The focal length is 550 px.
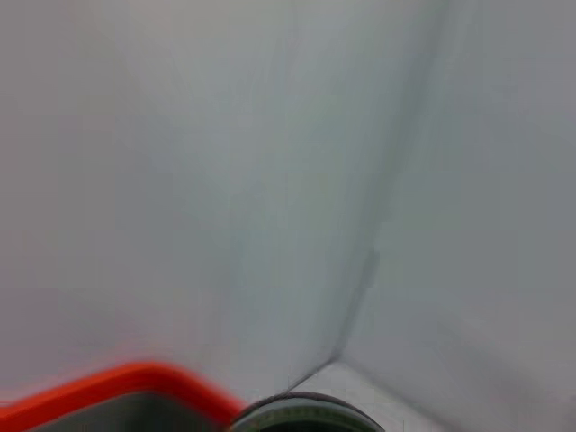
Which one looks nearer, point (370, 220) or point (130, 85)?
point (130, 85)

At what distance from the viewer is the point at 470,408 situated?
81.5 centimetres

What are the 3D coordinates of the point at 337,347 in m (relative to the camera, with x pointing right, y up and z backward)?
(0.089, -0.209, -0.893)

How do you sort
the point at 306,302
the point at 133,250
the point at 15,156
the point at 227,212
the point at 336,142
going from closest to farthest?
the point at 15,156 < the point at 133,250 < the point at 227,212 < the point at 336,142 < the point at 306,302

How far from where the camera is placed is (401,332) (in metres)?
0.85

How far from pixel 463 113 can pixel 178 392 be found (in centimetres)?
54.0

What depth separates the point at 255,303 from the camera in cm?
61.0

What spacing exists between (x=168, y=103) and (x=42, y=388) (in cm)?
22.2

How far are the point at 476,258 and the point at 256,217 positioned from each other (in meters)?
0.39

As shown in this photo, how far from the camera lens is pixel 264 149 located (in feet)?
1.66

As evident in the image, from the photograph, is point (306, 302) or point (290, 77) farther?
point (306, 302)

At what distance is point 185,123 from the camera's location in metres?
0.41

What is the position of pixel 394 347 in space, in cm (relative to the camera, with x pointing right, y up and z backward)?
(17.5, -20.0, -85.6)

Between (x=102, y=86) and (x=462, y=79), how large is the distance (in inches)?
22.11

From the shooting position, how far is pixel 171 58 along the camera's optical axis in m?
0.38

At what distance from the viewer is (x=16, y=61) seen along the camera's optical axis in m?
0.29

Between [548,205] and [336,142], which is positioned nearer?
[336,142]

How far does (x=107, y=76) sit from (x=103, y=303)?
0.17m

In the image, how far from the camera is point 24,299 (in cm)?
35.3

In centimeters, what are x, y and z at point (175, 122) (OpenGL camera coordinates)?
(-7.8, 7.1, -40.0)

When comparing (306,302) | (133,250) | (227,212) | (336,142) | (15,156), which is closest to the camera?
(15,156)

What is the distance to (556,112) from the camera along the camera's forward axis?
2.338 ft

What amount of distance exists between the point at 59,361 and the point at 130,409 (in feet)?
0.29
